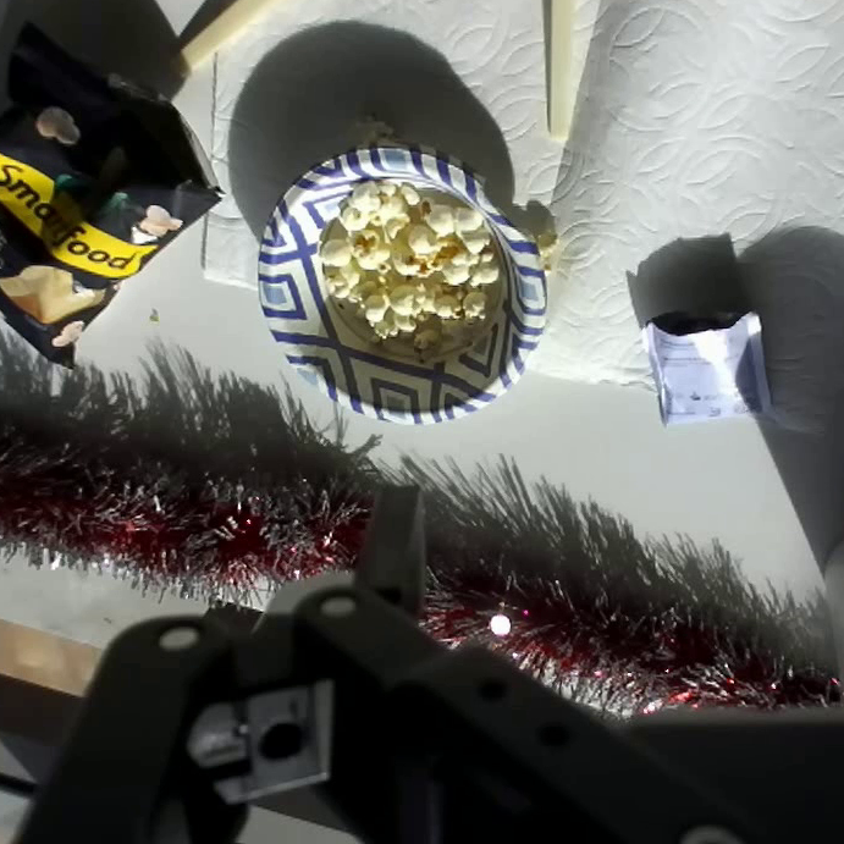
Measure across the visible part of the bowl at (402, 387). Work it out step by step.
True size: about 14.8 cm
Edges: (303, 176), (494, 398)
Size in pixels = sqrt((494 - 303)^2 + (398 - 176)^2) = 293 px
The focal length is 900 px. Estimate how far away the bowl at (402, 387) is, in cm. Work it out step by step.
Distance = focal length * true size / size in pixels = 900 * 14.8 / 293 = 45.5 cm
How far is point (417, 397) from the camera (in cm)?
49.7
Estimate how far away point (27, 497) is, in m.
0.577
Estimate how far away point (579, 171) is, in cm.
45.6
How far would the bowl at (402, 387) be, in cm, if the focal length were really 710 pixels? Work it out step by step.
Distance = focal length * true size / size in pixels = 710 * 14.8 / 293 = 35.9 cm
